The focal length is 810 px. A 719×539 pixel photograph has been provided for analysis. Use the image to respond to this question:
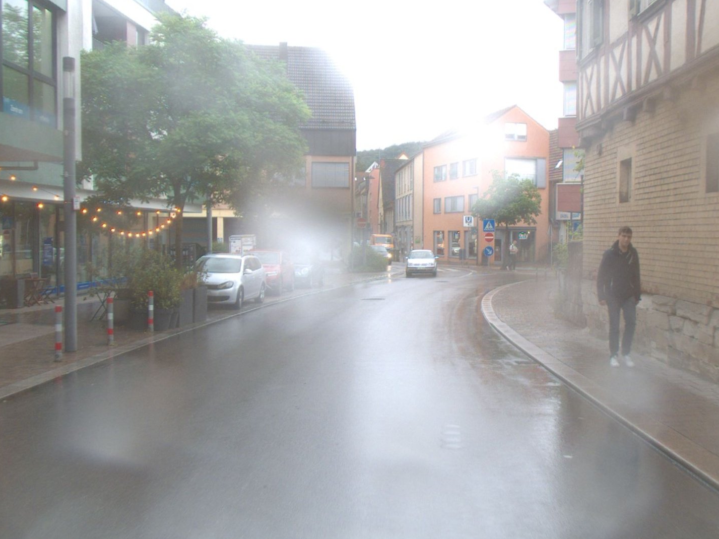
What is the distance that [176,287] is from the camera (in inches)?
677

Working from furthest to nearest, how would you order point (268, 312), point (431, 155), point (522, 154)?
point (431, 155) > point (522, 154) > point (268, 312)

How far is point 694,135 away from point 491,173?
55972mm

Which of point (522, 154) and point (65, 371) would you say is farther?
point (522, 154)

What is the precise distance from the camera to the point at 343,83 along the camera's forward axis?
180ft

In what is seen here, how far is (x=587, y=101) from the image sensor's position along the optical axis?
1457cm

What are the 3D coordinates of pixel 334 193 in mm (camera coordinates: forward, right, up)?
(51792, -1604, 4616)

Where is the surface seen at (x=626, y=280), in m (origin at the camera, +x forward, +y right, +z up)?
(10.62, 3.54, -0.15)

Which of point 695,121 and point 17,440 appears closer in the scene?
point 695,121

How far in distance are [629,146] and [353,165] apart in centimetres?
3952

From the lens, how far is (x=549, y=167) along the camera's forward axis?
70044 mm

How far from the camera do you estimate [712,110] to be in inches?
371

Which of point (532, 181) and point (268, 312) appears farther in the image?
point (532, 181)

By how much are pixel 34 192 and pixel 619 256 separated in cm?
1716

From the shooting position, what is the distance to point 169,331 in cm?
1707

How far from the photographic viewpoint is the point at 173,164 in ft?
57.2

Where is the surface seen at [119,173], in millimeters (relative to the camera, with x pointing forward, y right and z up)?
(18122, -5235, 2011)

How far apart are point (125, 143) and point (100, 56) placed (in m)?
2.30

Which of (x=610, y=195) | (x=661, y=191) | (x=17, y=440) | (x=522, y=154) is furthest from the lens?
(x=522, y=154)

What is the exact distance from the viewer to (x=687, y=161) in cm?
1023

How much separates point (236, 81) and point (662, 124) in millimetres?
10940

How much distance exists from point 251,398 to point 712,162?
19.6 ft

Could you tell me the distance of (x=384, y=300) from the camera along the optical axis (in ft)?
83.2
